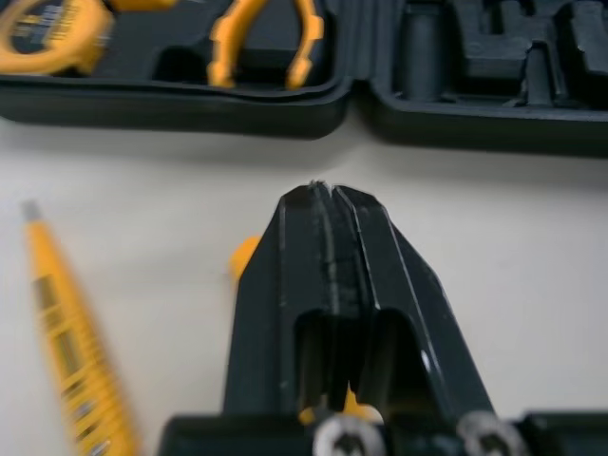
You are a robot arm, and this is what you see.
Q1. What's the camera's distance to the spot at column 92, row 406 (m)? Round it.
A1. Roughly 0.12 meters.

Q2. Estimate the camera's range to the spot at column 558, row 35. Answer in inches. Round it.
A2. Roughly 7 inches.

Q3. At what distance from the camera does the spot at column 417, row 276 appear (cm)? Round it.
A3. Roughly 6 centimeters.

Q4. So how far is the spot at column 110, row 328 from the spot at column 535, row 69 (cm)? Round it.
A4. Roughly 21 centimeters.

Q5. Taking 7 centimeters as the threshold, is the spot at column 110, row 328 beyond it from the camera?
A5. Yes.

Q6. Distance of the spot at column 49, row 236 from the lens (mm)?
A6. Roughly 166 millimeters.

